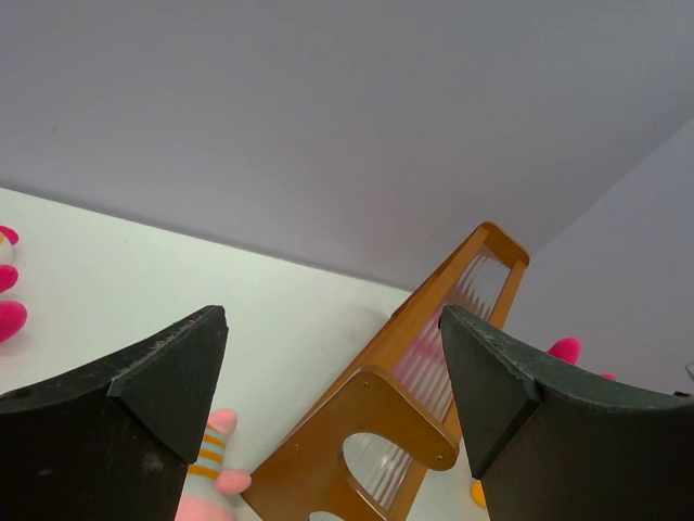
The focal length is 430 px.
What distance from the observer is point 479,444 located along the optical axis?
11.2 cm

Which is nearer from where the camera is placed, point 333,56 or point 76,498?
point 76,498

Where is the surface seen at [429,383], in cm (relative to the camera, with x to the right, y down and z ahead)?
(7.7, 11.3, 40.9)

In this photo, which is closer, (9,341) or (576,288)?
(9,341)

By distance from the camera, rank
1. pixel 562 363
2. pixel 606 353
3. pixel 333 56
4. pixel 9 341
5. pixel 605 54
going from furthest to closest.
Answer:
pixel 606 353
pixel 605 54
pixel 333 56
pixel 9 341
pixel 562 363

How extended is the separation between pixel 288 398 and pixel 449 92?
1.769ft

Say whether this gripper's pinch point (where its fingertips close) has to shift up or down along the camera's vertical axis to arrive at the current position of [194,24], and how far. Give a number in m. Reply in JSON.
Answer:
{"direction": "up", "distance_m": 0.317}

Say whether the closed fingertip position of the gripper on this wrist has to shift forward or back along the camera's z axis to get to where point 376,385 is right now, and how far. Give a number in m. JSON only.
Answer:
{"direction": "forward", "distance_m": 0.206}

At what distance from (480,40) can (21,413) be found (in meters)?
0.70

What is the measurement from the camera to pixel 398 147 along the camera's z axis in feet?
2.37

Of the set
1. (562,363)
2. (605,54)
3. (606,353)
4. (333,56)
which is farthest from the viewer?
(606,353)

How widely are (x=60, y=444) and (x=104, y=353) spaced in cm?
55.7

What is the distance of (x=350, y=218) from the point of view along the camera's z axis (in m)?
0.82

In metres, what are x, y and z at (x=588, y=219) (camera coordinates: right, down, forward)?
(0.526, -0.103, 0.929)

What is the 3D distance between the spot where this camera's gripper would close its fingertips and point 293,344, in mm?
594

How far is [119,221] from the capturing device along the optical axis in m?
0.70

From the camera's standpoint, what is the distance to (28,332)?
1.683ft

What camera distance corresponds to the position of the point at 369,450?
47.5 cm

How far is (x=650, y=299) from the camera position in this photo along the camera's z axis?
793mm

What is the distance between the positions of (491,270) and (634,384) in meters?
0.39

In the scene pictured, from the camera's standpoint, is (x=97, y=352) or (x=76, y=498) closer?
(x=76, y=498)

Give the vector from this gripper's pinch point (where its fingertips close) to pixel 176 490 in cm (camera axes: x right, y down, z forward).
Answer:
(-3.9, 4.2, -4.1)

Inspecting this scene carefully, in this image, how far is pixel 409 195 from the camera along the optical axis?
2.654 feet

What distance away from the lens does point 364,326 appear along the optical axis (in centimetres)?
85.1

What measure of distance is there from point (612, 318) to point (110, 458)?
3.135 ft

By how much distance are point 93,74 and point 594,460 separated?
0.66 m

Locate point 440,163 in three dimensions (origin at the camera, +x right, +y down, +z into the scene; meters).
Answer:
(0.164, -0.187, 0.767)
